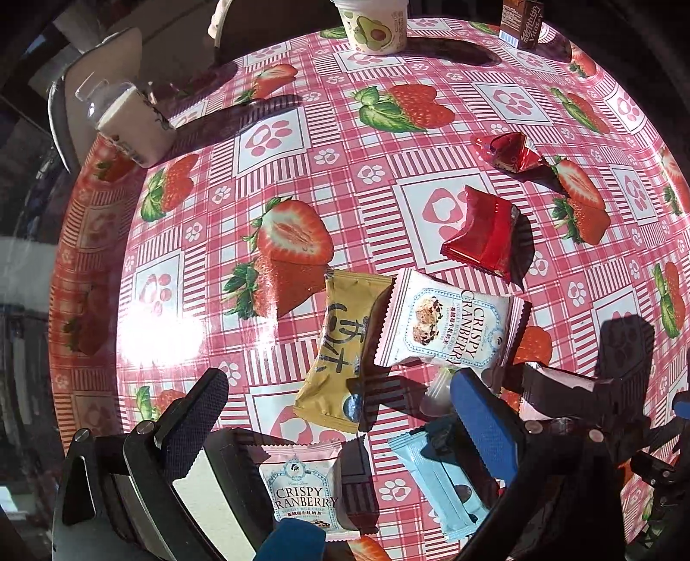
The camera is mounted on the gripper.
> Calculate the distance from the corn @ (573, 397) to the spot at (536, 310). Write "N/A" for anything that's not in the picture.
N/A
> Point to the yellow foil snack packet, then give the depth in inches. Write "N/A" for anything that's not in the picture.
(340, 345), 5.9 inches
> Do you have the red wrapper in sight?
yes
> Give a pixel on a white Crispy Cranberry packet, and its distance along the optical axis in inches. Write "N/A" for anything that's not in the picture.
(448, 319), 5.3 inches
